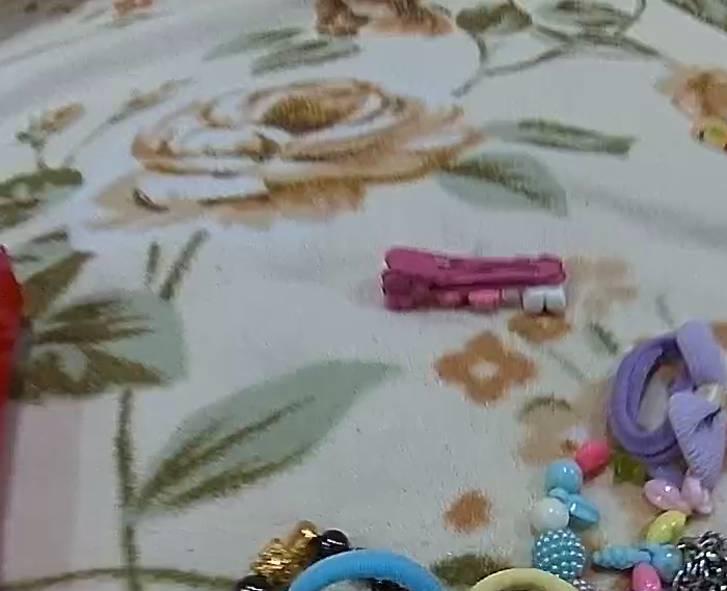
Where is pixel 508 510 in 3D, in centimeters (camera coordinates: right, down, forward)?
(3.6, 5.4, 15.2)

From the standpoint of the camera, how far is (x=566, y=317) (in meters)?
0.199

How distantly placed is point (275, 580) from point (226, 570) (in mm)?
13

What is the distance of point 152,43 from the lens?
1.163 feet

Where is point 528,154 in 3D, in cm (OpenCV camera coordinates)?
(6.5, -6.1, 25.7)

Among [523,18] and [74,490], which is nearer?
[74,490]

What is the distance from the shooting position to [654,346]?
0.177 metres

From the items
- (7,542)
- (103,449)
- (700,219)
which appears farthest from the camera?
(700,219)

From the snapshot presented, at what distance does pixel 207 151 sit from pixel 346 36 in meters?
0.138

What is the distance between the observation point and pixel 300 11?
1.234ft

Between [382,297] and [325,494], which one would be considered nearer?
[325,494]

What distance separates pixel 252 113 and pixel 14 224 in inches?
4.57

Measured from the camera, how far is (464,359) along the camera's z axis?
188mm

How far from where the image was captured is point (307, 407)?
0.582 ft

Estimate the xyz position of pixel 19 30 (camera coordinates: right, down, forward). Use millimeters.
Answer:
(-245, -204, 384)

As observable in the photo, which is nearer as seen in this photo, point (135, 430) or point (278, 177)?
point (135, 430)

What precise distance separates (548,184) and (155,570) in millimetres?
193

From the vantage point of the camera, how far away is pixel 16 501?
0.161 meters

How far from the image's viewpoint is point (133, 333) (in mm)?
203

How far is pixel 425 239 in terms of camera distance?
22.2 centimetres

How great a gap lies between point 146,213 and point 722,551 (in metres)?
0.229

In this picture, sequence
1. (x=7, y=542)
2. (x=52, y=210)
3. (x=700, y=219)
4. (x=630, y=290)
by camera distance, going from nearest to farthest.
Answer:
(x=7, y=542), (x=630, y=290), (x=700, y=219), (x=52, y=210)

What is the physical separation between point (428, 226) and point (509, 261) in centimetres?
3.4
